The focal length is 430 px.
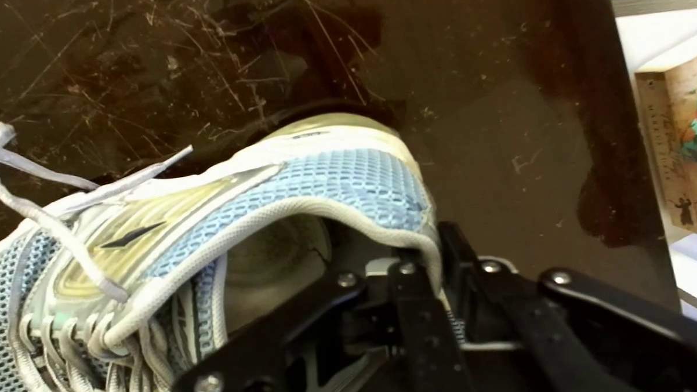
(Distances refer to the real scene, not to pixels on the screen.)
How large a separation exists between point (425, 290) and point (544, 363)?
3.3 centimetres

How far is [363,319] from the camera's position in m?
0.120

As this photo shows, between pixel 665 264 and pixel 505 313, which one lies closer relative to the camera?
pixel 505 313

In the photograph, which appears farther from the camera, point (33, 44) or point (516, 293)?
point (33, 44)

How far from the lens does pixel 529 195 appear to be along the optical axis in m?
0.275

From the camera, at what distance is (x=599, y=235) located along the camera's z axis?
0.964 feet

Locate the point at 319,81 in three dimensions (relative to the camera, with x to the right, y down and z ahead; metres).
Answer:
(-0.016, -0.062, 0.231)

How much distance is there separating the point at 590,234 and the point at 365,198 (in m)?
0.219

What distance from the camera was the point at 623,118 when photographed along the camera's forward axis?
26.0cm

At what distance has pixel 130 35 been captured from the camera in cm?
21.2

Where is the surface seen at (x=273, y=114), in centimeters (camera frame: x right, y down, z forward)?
(-4.1, -4.5, 23.5)

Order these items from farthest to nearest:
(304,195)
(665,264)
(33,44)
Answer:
(665,264), (33,44), (304,195)

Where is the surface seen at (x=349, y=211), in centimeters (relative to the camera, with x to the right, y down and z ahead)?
(0.0, 0.5, 14.3)

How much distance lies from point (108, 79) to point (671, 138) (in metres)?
0.488

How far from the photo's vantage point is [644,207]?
11.35 inches

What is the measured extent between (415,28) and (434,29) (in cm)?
1.0

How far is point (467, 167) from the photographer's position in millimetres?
263

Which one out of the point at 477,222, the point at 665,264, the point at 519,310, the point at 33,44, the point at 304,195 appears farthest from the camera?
the point at 665,264

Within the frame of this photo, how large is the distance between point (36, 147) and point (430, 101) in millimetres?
214

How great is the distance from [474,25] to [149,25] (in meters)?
0.168

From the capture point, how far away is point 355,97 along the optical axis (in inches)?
9.34

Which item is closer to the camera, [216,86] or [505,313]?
[505,313]

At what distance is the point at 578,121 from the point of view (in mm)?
258
